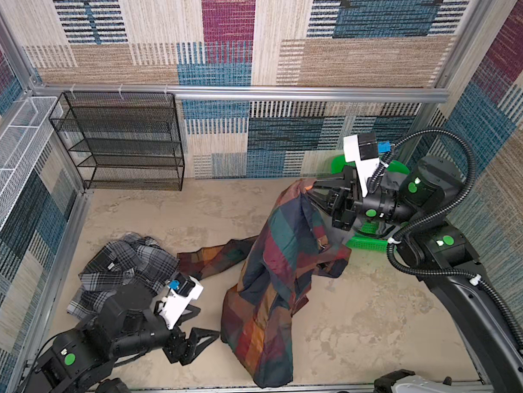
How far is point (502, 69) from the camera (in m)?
0.770
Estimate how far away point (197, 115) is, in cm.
106.6
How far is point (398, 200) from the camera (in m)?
0.510
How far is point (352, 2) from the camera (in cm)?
80.7
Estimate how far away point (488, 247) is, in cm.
83.1
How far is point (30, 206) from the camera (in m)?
0.955
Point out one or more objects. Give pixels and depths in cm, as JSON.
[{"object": "black wire mesh shelf", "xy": [114, 140], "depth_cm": 113.1}]
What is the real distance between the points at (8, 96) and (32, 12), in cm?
22.3
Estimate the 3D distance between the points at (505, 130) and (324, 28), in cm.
49.8
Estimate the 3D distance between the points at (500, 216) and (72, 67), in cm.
118.5
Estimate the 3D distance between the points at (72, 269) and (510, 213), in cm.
117.3
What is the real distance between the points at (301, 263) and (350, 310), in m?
0.319
